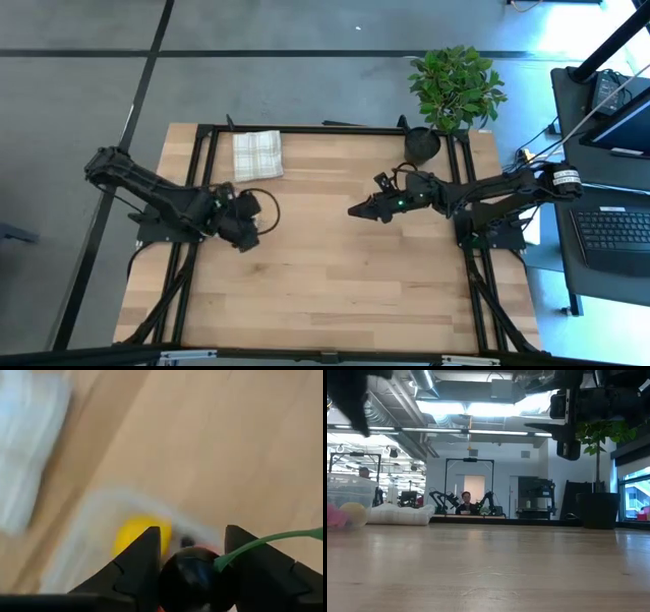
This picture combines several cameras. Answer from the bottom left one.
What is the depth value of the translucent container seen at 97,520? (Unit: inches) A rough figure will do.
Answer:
About 11 in
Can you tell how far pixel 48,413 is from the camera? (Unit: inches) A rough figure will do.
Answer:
About 11 in
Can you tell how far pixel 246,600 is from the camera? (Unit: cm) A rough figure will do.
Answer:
About 7 cm
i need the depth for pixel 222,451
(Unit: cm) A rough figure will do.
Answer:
About 27 cm
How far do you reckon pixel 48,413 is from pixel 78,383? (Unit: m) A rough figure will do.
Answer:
About 0.06 m
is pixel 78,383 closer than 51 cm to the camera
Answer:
Yes
